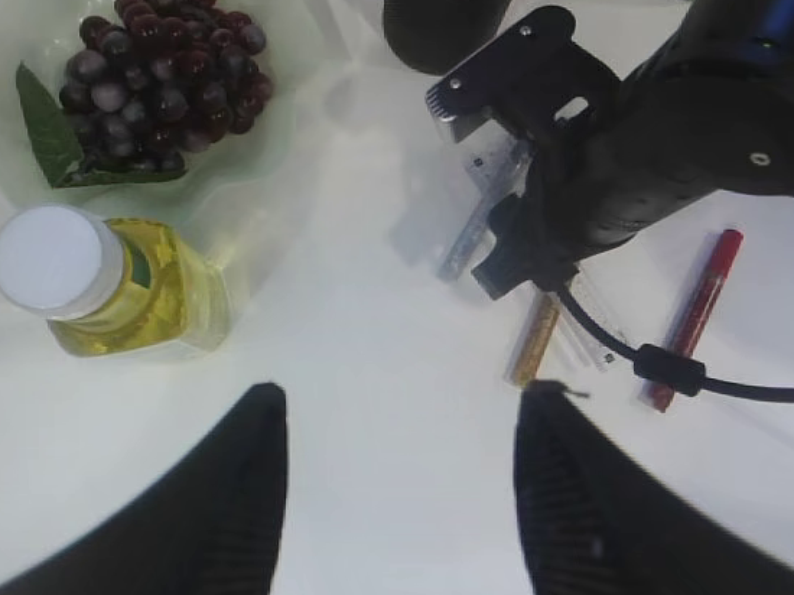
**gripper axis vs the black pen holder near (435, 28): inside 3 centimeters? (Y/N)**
N

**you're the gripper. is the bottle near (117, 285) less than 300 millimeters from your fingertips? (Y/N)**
Y

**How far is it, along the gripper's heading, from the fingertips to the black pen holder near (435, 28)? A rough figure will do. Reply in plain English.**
Along the gripper's pointing direction, the black pen holder near (435, 28) lies ahead of the fingertips by 14 inches.

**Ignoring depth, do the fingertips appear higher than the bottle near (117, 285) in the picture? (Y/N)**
N.

